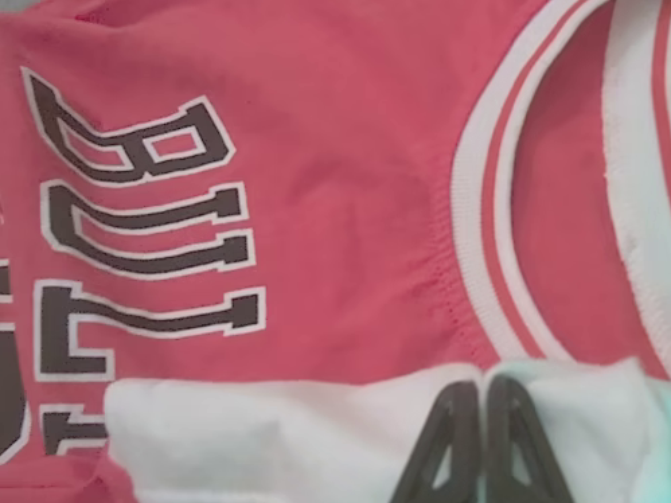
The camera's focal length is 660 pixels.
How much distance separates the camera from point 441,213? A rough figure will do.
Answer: Roughly 17 cm.
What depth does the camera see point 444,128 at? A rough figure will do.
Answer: Roughly 19 cm from the viewpoint.
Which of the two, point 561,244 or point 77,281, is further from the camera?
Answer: It would be point 77,281.
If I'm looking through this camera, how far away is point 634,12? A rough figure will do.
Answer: Close to 18 cm.
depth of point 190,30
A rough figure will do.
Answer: The camera is 23 cm from point 190,30.
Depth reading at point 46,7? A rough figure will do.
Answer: The depth is 26 cm.
